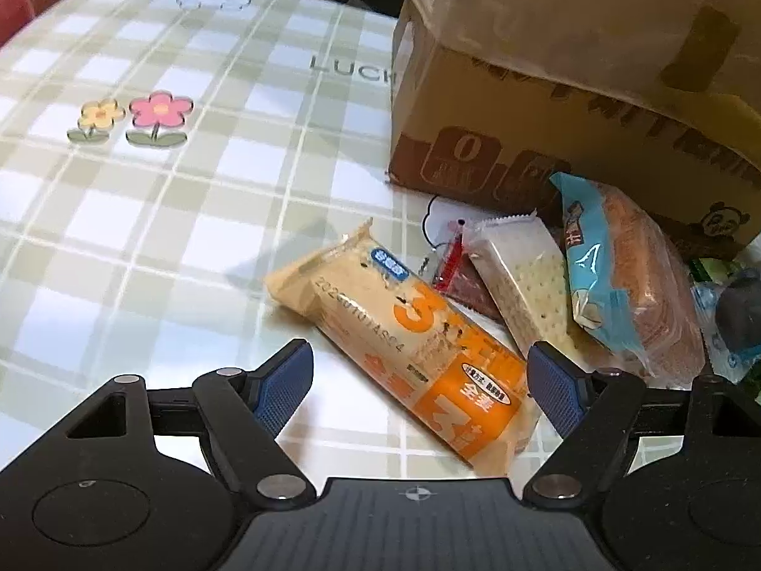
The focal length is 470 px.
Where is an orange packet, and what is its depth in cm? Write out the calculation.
Location: (429, 347)
Opposite edges: (314, 253), (527, 438)
Size in pixels = √((527 − 314)² + (438 − 253)²) = 282 px
Real size ≈ 11.8 cm
Distance = focal length × real size / size in pixels = 470 × 11.8 / 282 = 19.7 cm
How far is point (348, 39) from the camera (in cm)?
37.5
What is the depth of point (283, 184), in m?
0.25
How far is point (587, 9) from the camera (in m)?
0.18
